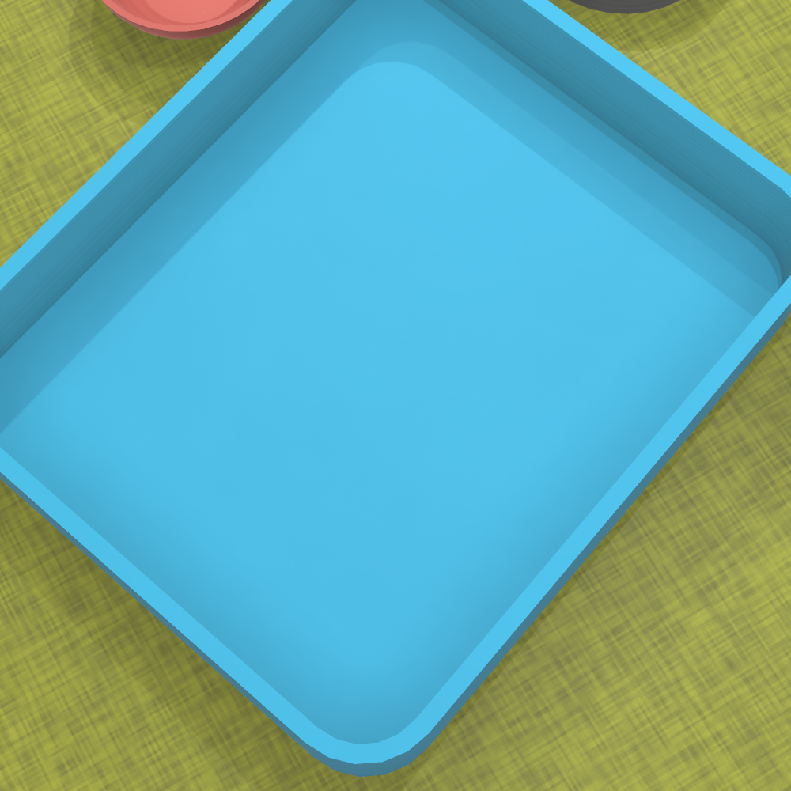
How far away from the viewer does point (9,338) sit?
709 mm.
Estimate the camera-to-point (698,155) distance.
712 mm.
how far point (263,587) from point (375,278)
149 mm.
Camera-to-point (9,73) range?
764 mm.
